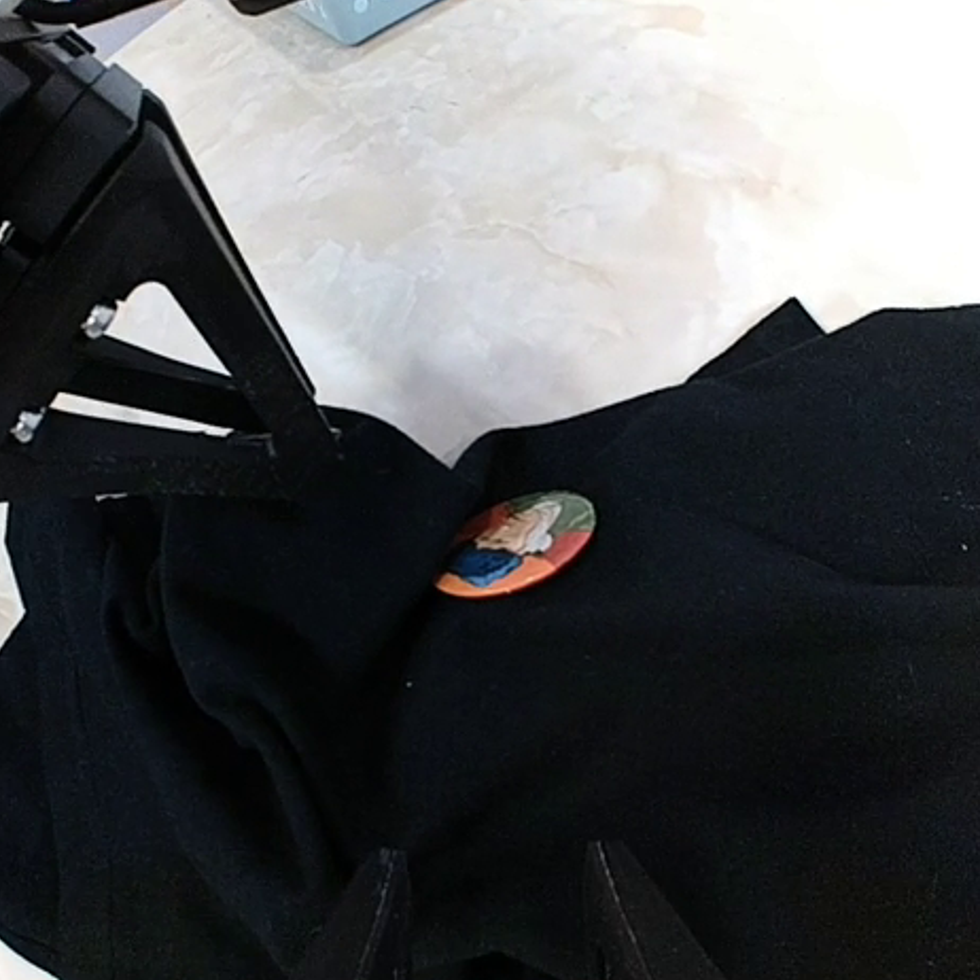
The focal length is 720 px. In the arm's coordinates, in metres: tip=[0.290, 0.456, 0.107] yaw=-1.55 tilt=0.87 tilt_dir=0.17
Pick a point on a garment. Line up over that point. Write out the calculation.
Garment: pixel (836, 667)
Where the gripper would land: (533, 848)
Error right in the picture ≈ 0.069 m
Error up in the picture ≈ 0.034 m
Picture right, in the arm's axes = (cos(yaw), sin(yaw)) = (cos(-1.55), sin(-1.55)) = (0.021, -1.000)
Picture up, in the arm's axes = (-sin(yaw), cos(yaw)) = (1.000, 0.021)
Move = error right · picture right + error up · picture up = 0.069 · (0.021, -1.000) + 0.034 · (1.000, 0.021) = (0.035, -0.068) m
New position = tip + move = (0.290, 0.456) + (0.035, -0.068) = (0.325, 0.388) m
Distance to move = √(0.035² + (-0.068)²) = 0.076 m
Lined up before the move (within 0.02 m)? 0.076 ≥ 0.02, so no
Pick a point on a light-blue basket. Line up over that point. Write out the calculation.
Light-blue basket: pixel (351, 15)
Where the gripper would land: (533, 848)
Error right in the picture ≈ -0.071 m
Error up in the picture ≈ 0.352 m
Picture right, in the arm's axes = (cos(yaw), sin(yaw)) = (cos(-1.55), sin(-1.55)) = (0.021, -1.000)
Picture up, in the arm's axes = (-sin(yaw), cos(yaw)) = (1.000, 0.021)
Move = error right · picture right + error up · picture up = -0.071 · (0.021, -1.000) + 0.352 · (1.000, 0.021) = (0.351, 0.078) m
New position = tip + move = (0.290, 0.456) + (0.351, 0.078) = (0.641, 0.534) m
Distance to move = √(0.351² + 0.078²) = 0.360 m
Lined up before the move (within 0.02 m)? 0.360 ≥ 0.02, so no
